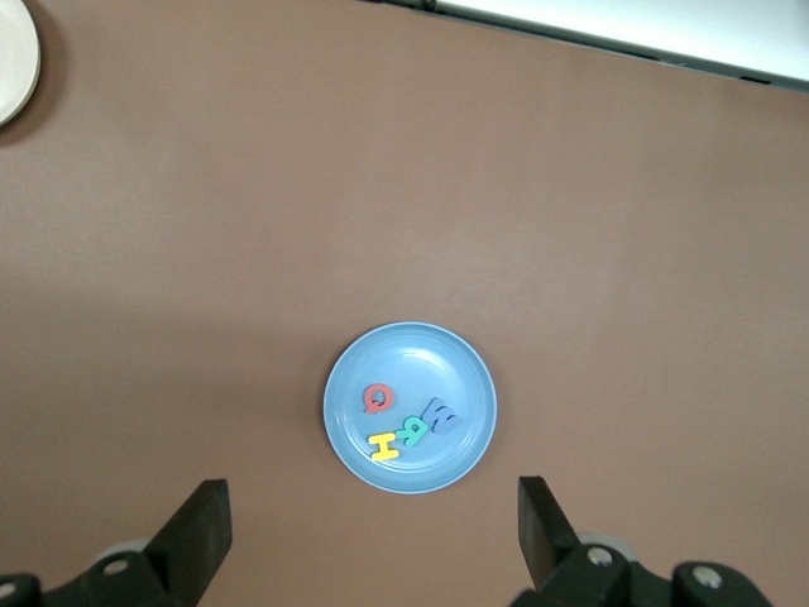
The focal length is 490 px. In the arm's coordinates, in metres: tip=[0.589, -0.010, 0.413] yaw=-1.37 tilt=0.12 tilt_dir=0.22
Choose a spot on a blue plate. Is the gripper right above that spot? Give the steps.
Blue plate: pixel (411, 382)
Where the gripper would land: (396, 357)
Gap right in the picture ≈ 0.017 m
Gap up in the picture ≈ -0.030 m
Picture right, in the arm's axes = (cos(yaw), sin(yaw)) = (cos(-1.37), sin(-1.37)) = (0.199, -0.980)
Picture up, in the arm's axes = (-sin(yaw), cos(yaw)) = (0.980, 0.199)
Move = gap right × picture right + gap up × picture up = 0.017 × (0.199, -0.980) + (-0.030) × (0.980, 0.199) = (-0.026, -0.023) m
New position = tip + move = (0.589, -0.010) + (-0.026, -0.023) = (0.563, -0.033) m
Distance to move = √((-0.026)² + (-0.023)²) = 0.035 m
Lined up (within 0.02 m)? 0.035 ≥ 0.02, so no
